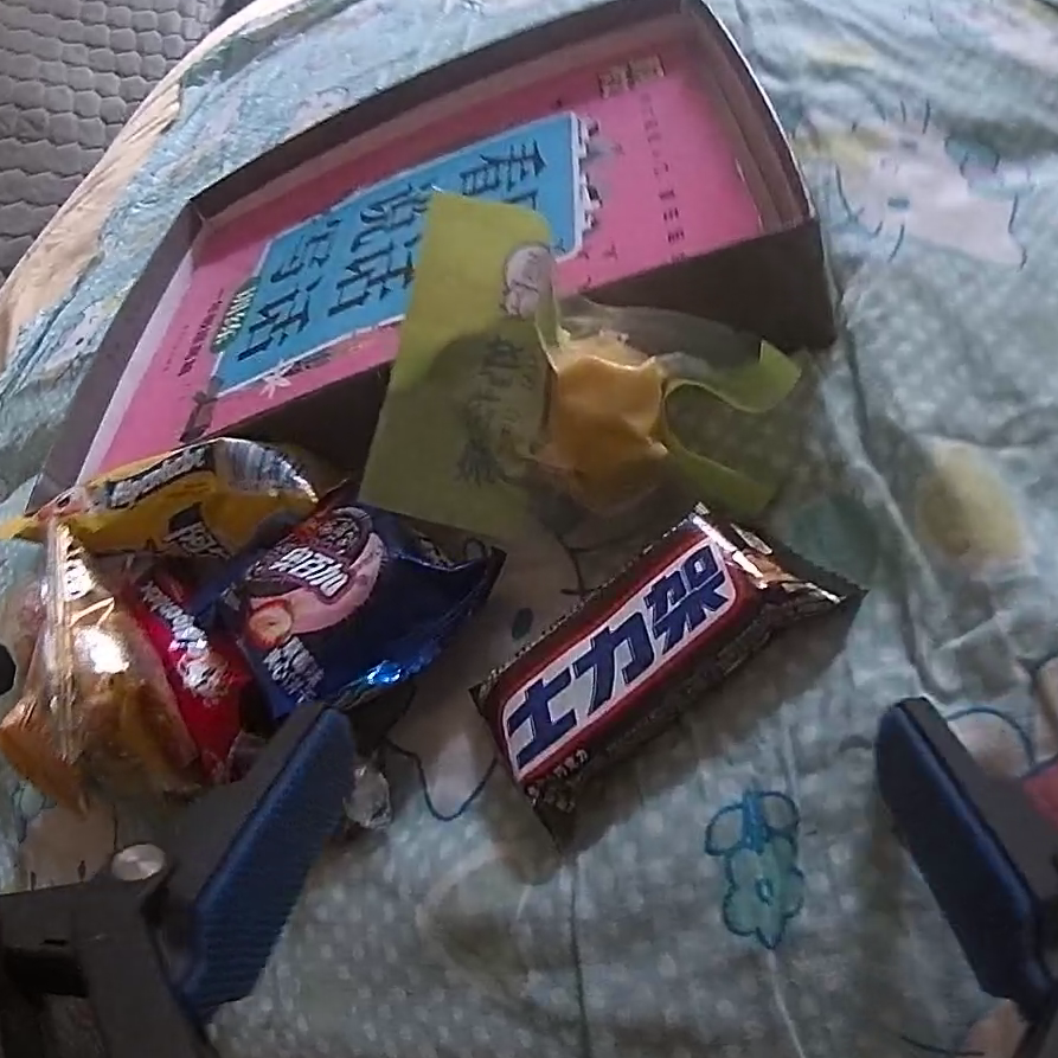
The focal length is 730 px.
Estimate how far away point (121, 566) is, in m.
0.180
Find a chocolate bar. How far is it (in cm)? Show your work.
Position in the image: (707, 596)
Endpoints: (606, 584), (696, 699)
Apparent size = sqrt((696 - 606)**2 + (699 - 584)**2) = 146 px
True size ~ 2.8 cm
Distance from the camera = focal length * true size / apparent size = 730 * 2.8 / 146 = 14.0 cm
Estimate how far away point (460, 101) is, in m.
0.321
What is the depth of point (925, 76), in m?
0.233
